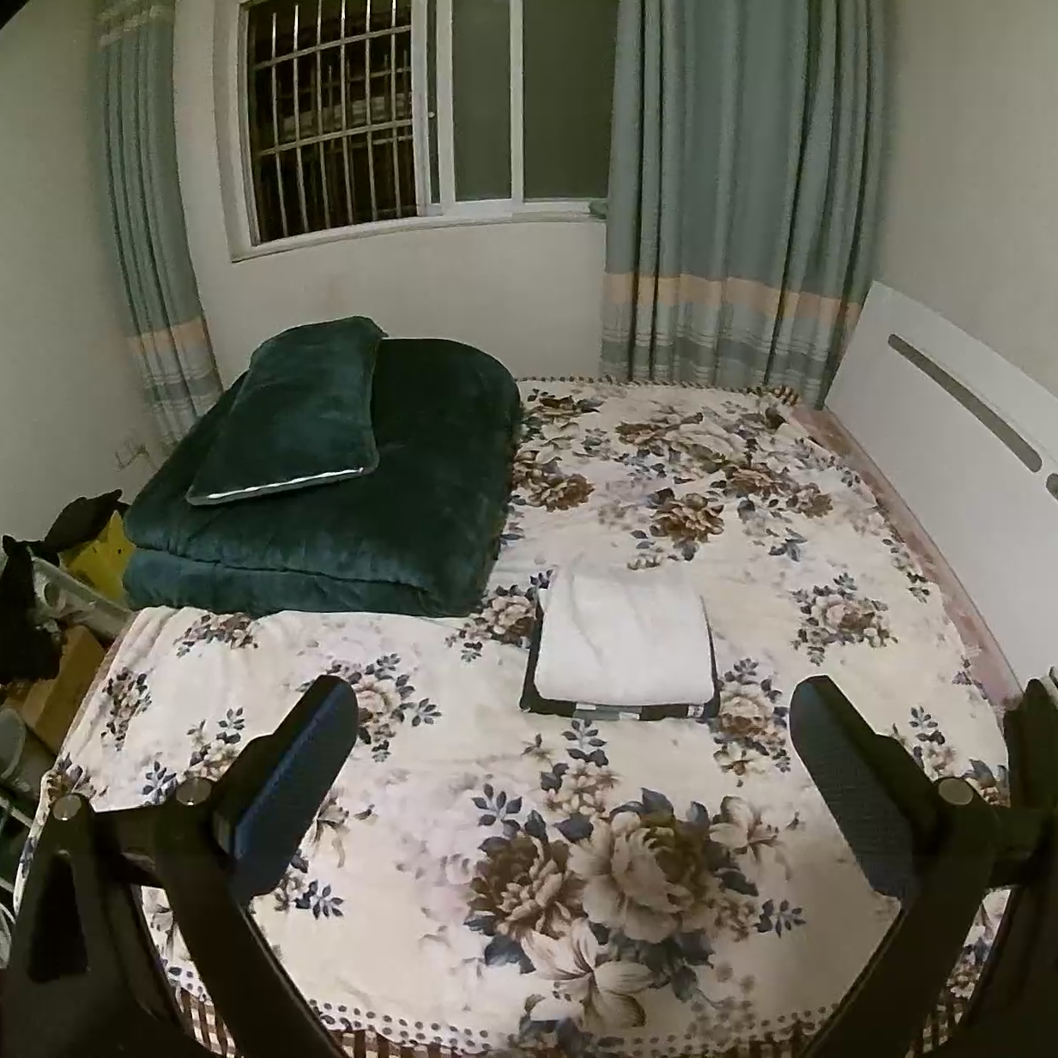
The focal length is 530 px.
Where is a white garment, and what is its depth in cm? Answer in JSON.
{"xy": [626, 637], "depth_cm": 72.2}
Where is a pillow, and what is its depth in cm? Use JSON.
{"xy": [298, 428], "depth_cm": 92.6}
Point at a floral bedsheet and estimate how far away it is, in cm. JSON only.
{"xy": [503, 881], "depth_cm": 54.2}
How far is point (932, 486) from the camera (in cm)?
109.3
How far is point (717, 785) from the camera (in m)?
0.65
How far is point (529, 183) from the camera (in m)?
1.47
